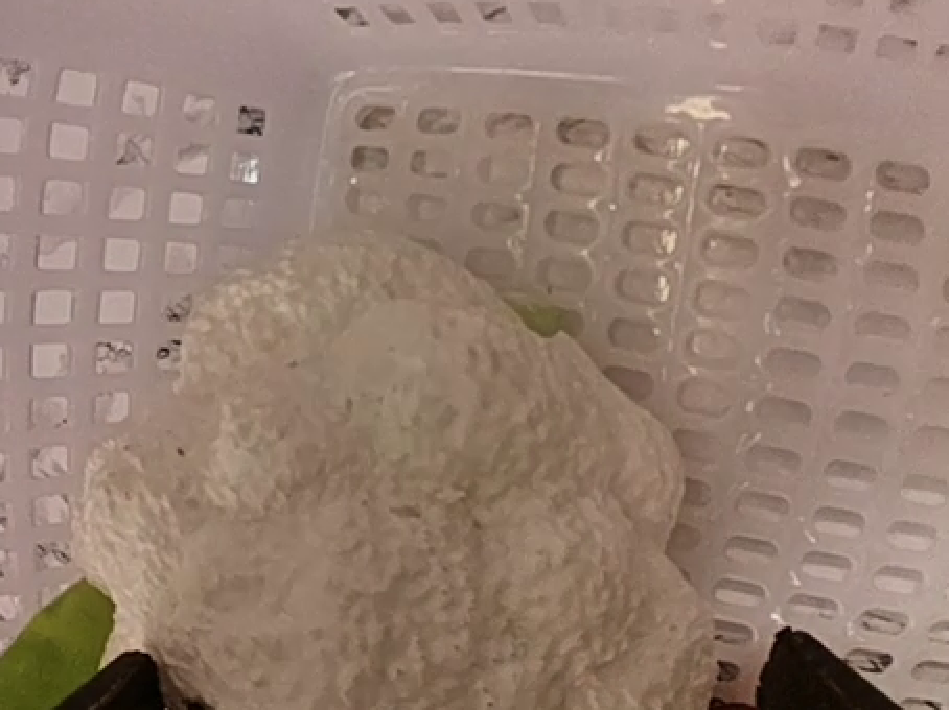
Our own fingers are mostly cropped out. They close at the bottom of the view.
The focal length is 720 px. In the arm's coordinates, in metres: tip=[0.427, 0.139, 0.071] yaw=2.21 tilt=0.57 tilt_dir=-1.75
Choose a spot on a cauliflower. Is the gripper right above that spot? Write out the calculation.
Cauliflower: at (406, 527)
Spot straight below the gripper: (468, 686)
Offset right in the picture ≈ -0.011 m
Offset up in the picture ≈ 0.023 m
Picture right, in the arm's axes = (cos(yaw), sin(yaw)) = (cos(2.21), sin(2.21)) = (-0.597, 0.803)
Picture up, in the arm's axes = (-sin(yaw), cos(yaw)) = (-0.803, -0.597)
Move = offset right · picture right + offset up · picture up = -0.011 · (-0.597, 0.803) + 0.023 · (-0.803, -0.597) = (-0.012, -0.023) m
New position = tip + move = (0.427, 0.139) + (-0.012, -0.023) = (0.415, 0.116) m
Distance to move = √((-0.012)² + (-0.023)²) = 0.026 m
Lined up (within 0.02 m)? 0.026 ≥ 0.02, so no
